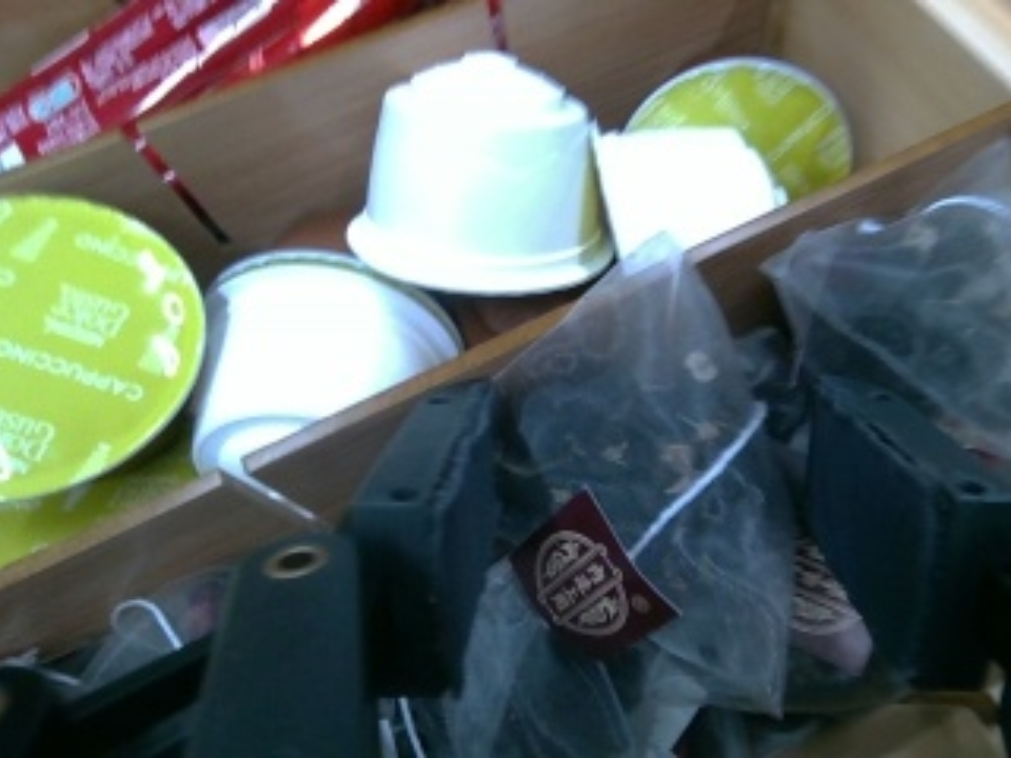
<question>How broad is the cup @ (478, 219) (inches)? Reply in plain English.</question>
<answer>1.6 inches, roughly.</answer>
<question>Give an estimate of the distance between the lid @ (61, 292) and the cup @ (478, 219). In inches, please. Reply in plain English.</question>
<answer>I'd say 2.7 inches.</answer>
<question>Please tell me the depth of the cup @ (478, 219) as seen from the camera. In inches, please. Reply in plain English.</question>
<answer>It's about 4.7 inches away.</answer>
